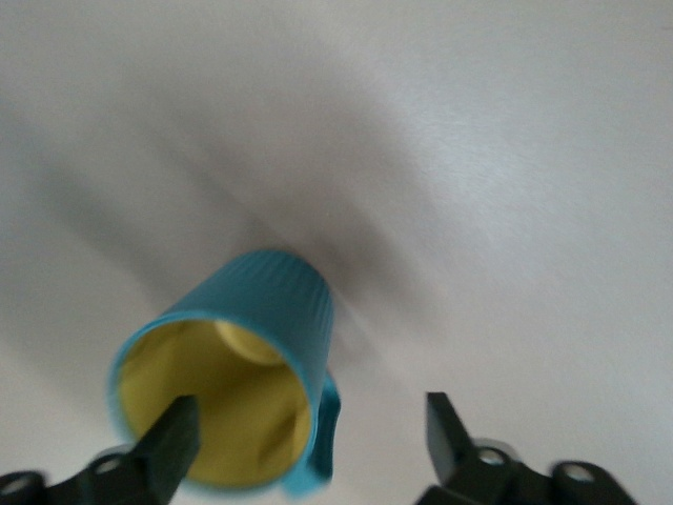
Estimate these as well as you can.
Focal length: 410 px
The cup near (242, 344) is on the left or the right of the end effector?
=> left
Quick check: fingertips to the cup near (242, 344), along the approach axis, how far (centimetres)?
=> 7.8
